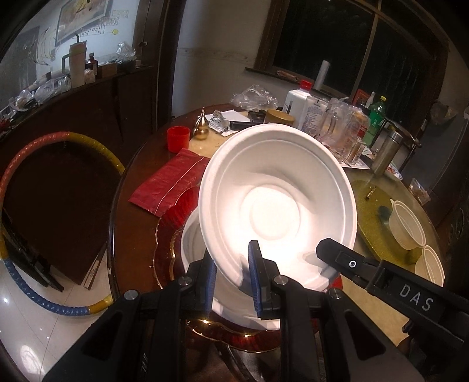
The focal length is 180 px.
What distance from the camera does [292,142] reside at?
0.455ft

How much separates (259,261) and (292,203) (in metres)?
0.084

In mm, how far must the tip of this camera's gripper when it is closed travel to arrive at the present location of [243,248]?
8

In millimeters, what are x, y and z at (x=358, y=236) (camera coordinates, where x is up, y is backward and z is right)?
(-78, -307, 264)

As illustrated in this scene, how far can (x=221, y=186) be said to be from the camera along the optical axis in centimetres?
12.1

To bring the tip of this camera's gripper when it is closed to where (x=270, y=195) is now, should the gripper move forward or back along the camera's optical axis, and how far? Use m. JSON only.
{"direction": "forward", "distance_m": 0.027}

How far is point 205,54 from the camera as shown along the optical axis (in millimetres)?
1232

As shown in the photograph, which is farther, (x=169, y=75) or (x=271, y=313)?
(x=169, y=75)

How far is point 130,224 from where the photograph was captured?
237 millimetres

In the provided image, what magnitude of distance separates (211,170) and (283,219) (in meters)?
0.081

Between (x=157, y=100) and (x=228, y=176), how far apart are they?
1.562m

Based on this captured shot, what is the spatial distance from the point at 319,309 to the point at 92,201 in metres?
1.074

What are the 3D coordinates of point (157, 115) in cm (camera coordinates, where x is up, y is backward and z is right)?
(76.4, -142.6, -69.3)

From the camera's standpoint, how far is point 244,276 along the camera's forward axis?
0.323ft

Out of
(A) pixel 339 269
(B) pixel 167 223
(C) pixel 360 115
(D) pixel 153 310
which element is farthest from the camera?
(C) pixel 360 115

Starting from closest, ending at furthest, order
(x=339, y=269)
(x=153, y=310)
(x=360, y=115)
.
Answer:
(x=153, y=310) < (x=339, y=269) < (x=360, y=115)

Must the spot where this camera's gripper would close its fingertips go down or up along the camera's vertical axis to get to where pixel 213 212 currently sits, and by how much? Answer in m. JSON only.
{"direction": "up", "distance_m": 0.027}

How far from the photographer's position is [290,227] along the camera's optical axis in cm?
15.4

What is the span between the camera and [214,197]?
0.110m

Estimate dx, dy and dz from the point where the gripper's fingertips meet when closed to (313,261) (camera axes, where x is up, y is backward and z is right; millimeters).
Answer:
(-17, -3, 68)

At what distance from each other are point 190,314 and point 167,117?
1.769 m

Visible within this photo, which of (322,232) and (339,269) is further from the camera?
(322,232)

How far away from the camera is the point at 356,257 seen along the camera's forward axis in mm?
94

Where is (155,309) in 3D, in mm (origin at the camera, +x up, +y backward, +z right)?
(-49, -63, -34)

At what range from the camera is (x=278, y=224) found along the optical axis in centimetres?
15.3

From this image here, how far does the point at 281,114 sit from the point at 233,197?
0.332 metres

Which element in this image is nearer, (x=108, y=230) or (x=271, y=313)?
(x=271, y=313)
